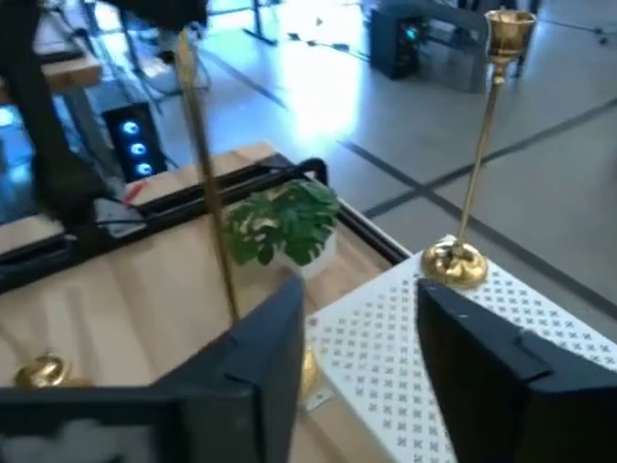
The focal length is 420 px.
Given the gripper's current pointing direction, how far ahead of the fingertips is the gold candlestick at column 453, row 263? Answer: 29.0 centimeters in the pointing direction.
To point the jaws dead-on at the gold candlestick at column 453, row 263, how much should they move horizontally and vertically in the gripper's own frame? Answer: The gripper should go 11.3 centimeters right and 12.4 centimeters down.
